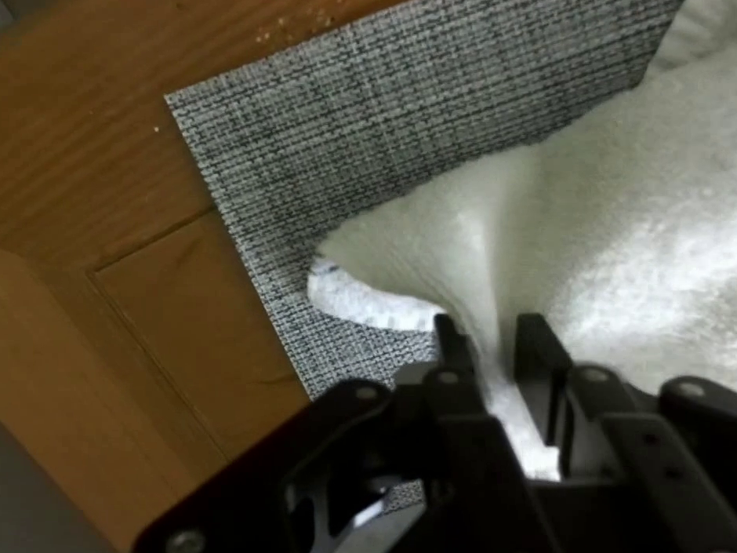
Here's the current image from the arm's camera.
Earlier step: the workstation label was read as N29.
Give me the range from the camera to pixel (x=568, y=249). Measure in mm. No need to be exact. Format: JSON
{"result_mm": 165}

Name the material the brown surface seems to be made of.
It looks like wood.

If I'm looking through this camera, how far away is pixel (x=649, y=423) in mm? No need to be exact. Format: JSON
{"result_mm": 100}

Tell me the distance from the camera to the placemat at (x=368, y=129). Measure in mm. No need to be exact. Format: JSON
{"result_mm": 211}

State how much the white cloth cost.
Can't tell from the photo.

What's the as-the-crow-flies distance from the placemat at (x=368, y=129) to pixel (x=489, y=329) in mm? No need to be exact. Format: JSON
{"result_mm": 90}

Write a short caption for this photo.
A black robotic gripper reaches over a white cloth lying on a gray mat.

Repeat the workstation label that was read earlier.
The workstation label was N29.

